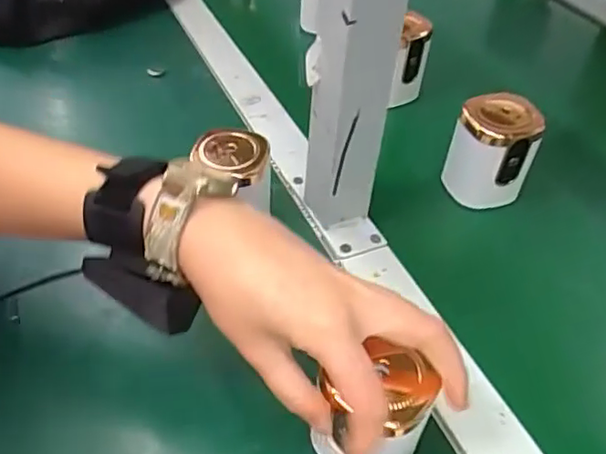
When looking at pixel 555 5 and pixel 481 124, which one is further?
pixel 555 5

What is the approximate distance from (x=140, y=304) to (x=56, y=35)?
1.599 feet

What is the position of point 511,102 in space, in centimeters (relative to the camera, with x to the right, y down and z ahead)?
(15.5, -9.4, 47.8)

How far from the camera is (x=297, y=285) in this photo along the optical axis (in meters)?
0.265

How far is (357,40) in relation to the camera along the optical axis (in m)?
0.361

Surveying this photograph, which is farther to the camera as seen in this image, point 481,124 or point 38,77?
point 38,77

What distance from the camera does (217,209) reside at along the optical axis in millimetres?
279

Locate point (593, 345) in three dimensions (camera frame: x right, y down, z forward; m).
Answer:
(0.229, 0.096, 0.503)

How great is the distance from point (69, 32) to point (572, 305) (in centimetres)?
58.5

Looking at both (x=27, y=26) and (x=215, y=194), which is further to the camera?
(x=27, y=26)

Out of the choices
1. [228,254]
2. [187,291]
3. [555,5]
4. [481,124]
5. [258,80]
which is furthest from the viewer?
[555,5]

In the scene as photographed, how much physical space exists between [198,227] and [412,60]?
36.7cm

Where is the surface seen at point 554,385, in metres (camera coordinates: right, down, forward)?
(0.203, 0.131, 0.509)

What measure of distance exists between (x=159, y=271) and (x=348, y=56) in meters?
0.182

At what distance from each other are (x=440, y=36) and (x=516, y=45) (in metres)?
0.317

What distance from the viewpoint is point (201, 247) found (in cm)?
26.7

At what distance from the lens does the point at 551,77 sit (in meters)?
0.900

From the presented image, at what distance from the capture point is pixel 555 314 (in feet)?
1.670

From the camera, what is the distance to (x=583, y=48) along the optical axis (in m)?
0.861

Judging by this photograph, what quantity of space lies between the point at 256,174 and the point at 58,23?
0.401m

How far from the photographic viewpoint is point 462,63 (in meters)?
1.009

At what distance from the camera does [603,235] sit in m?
0.496

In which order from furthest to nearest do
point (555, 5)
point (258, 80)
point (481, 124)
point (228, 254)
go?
point (555, 5) → point (258, 80) → point (481, 124) → point (228, 254)
